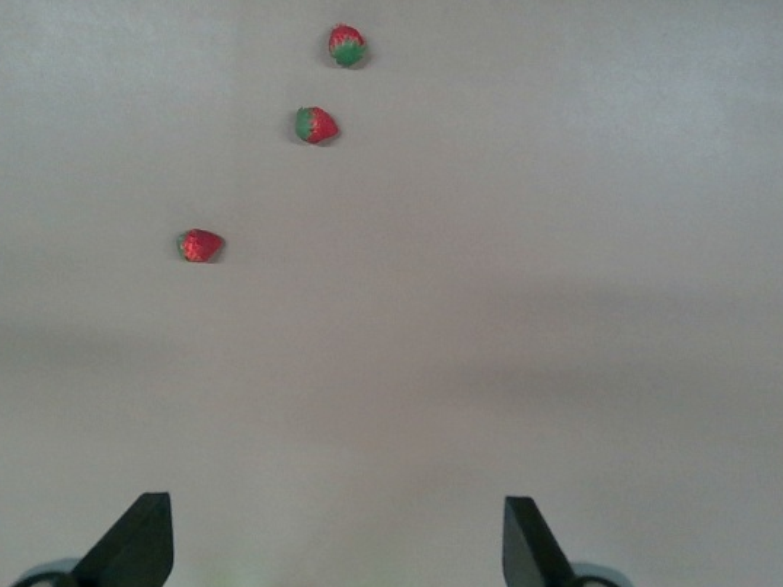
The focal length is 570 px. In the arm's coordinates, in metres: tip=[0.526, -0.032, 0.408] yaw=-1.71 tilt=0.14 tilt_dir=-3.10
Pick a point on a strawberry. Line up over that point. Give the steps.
Strawberry: pixel (316, 125)
Spot straight below the gripper: (354, 260)
Error right in the picture ≈ -0.032 m
Error up in the picture ≈ 0.126 m
Picture right, in the arm's axes = (cos(yaw), sin(yaw)) = (cos(-1.71), sin(-1.71)) = (-0.139, -0.990)
Picture up, in the arm's axes = (-sin(yaw), cos(yaw)) = (0.990, -0.139)
Move = error right × picture right + error up × picture up = -0.032 × (-0.139, -0.990) + 0.126 × (0.990, -0.139) = (0.129, 0.014) m
Target = tip + move = (0.526, -0.032) + (0.129, 0.014) = (0.655, -0.018) m
Distance to move = √(0.129² + 0.014²) = 0.130 m
Lined up before moving (within 0.02 m)? 0.130 ≥ 0.02, so no
